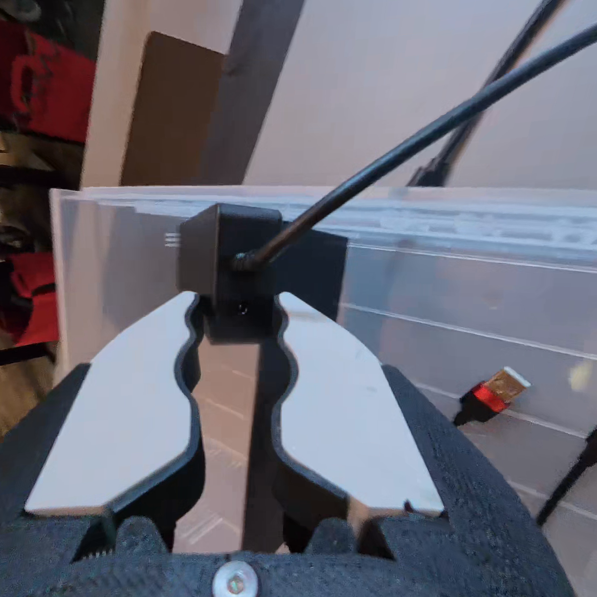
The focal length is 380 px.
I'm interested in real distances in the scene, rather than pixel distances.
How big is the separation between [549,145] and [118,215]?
212mm

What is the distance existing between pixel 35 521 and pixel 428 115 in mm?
217

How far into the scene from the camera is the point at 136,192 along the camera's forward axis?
7.28 inches

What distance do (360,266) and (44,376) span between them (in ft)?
8.362

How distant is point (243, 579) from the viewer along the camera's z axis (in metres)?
0.048

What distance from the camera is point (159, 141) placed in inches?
11.80

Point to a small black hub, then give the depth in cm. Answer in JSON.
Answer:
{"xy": [234, 264], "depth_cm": 12.0}

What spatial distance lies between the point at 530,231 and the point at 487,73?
2.79 inches

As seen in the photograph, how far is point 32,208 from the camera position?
189.4 cm

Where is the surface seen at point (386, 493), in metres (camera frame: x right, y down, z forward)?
(0.014, 0.034, 0.067)

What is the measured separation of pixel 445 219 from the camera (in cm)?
11.6

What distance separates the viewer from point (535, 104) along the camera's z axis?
0.181 metres

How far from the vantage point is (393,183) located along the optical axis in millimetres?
213

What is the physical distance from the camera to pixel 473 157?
194 millimetres

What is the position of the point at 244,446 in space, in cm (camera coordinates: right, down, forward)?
(-4.5, 11.7, 28.8)
